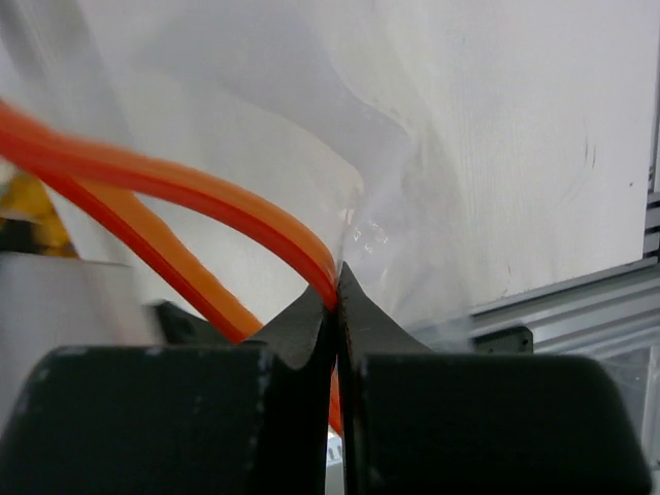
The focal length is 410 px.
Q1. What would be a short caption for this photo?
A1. Gripper pinching a clear plastic bag

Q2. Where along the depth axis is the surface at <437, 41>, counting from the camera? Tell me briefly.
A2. The surface at <437, 41> sits 0.350 m from the camera.

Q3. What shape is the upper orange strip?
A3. It is a long, narrow band that curves downward in an arc.

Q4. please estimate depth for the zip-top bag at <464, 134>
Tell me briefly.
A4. The camera is separated from the zip-top bag at <464, 134> by 0.374 m.

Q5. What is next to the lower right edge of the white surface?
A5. Grey metal rails

